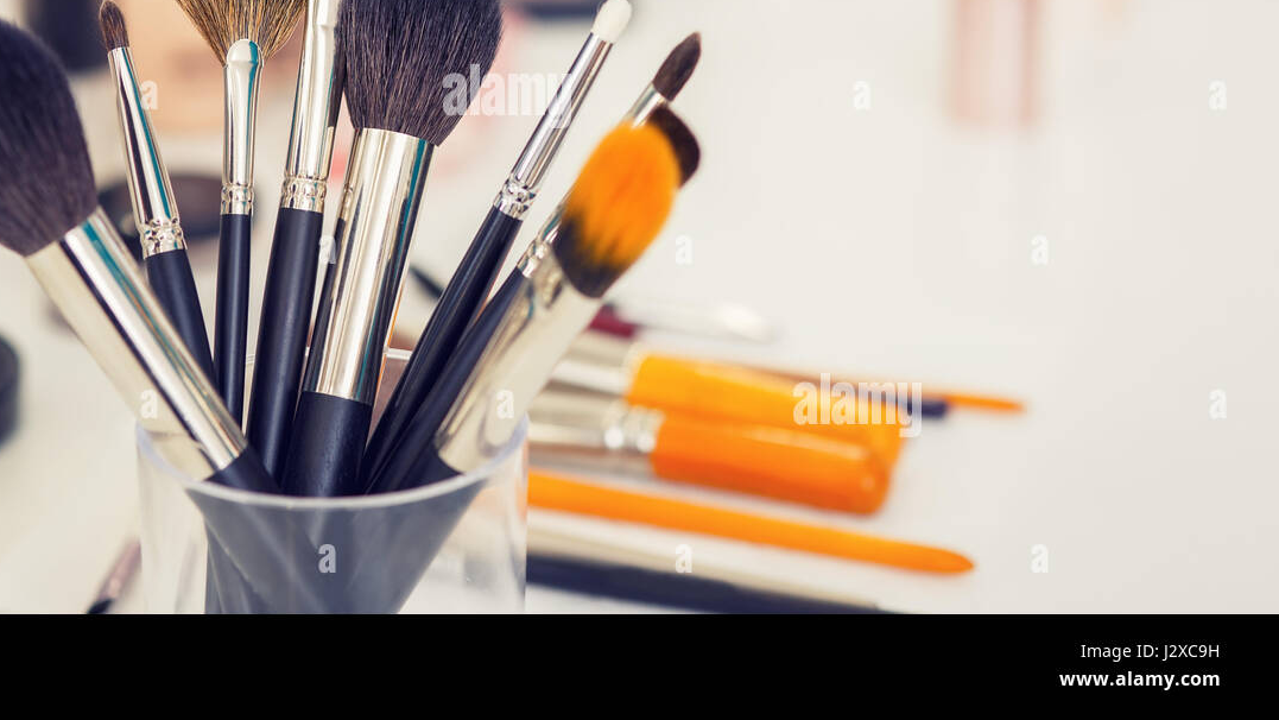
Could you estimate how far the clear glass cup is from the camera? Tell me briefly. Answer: Somewhere near 447 mm.
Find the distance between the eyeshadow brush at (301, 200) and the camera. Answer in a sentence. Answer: That's 466 mm.
